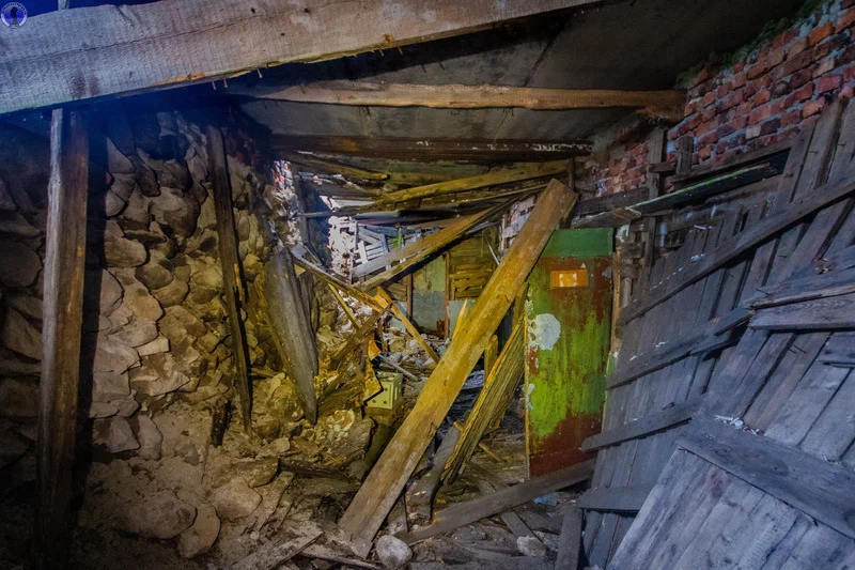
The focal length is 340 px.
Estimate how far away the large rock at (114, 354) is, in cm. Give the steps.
Opposite edges: (94, 359), (139, 359)
True size ~ 27.3 cm
Size in the image = 139 - 94 = 45 px
Depth = focal length * true size / size in the image = 340 * 27.3 / 45 = 206.3 cm
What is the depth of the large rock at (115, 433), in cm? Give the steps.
Opposite edges: (91, 437), (136, 437)
True size ~ 26.7 cm
Size in the image = 136 - 91 = 45 px
Depth = focal length * true size / size in the image = 340 * 26.7 / 45 = 201.7 cm
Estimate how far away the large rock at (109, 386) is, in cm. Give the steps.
Opposite edges: (92, 387), (130, 387)
True size ~ 22.5 cm
Size in the image = 130 - 92 = 38 px
Depth = focal length * true size / size in the image = 340 * 22.5 / 38 = 201.3 cm
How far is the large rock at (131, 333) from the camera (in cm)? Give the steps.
Opposite edges: (117, 339), (155, 321)
True size ~ 26.7 cm
Size in the image = sqrt((155 - 117)**2 + (339 - 321)**2) = 42 px
Depth = focal length * true size / size in the image = 340 * 26.7 / 42 = 216.1 cm
